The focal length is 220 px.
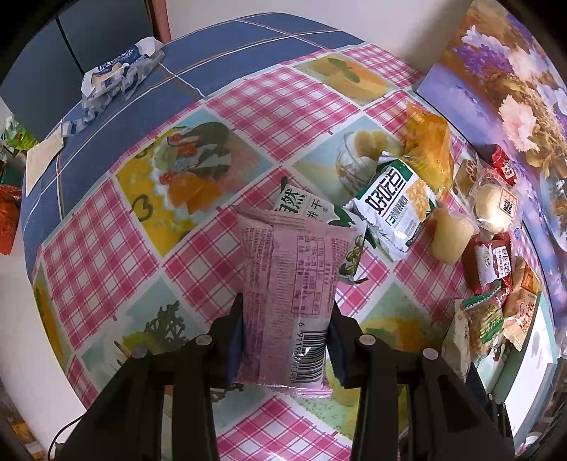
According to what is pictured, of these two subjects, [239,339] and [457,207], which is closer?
[239,339]

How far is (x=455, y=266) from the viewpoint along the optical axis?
156 mm

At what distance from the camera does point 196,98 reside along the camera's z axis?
19.4 cm

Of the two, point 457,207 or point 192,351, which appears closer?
point 192,351

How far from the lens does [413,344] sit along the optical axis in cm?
13.6

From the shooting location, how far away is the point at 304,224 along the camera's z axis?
9.2cm

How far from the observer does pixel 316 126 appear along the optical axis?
0.186 metres

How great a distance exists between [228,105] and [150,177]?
110 mm

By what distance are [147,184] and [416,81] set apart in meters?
0.425

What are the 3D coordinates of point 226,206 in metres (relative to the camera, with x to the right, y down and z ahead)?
(-0.042, -0.028, 0.158)

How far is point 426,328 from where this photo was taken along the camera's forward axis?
0.140 m

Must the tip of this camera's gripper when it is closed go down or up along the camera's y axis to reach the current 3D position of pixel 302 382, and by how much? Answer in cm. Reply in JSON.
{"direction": "down", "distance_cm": 3.3}

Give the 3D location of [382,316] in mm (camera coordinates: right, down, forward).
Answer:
(73, 53, 142)

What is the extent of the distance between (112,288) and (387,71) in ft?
1.495

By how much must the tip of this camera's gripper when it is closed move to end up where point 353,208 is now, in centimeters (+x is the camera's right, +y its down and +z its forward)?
(4.9, -5.9, 1.4)

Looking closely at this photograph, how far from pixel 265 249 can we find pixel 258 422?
12.8cm

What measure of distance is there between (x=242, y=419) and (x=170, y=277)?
0.116 metres

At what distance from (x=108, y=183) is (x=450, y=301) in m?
0.345

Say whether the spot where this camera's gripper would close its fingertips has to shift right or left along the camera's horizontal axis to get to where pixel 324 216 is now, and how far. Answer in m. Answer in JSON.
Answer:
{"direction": "right", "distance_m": 0.026}

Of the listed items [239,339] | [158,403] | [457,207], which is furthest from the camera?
[457,207]

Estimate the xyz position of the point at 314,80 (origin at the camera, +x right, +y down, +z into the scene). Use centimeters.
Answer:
(3.9, -20.0, 21.0)

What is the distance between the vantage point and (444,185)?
0.149 metres

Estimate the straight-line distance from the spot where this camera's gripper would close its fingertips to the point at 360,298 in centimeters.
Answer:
5.8

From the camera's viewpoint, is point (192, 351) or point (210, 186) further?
point (210, 186)

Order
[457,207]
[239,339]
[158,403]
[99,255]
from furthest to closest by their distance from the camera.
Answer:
[457,207] → [99,255] → [239,339] → [158,403]

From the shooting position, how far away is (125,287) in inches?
5.34

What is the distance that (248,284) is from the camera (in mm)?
90
